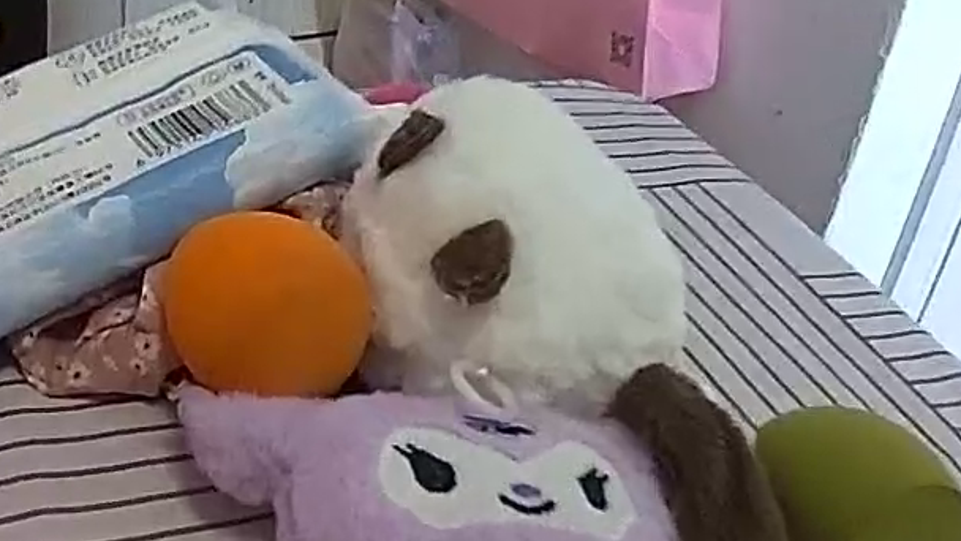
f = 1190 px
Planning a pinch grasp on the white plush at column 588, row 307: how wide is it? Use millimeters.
73 mm
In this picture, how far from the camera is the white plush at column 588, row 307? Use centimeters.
23.5 cm
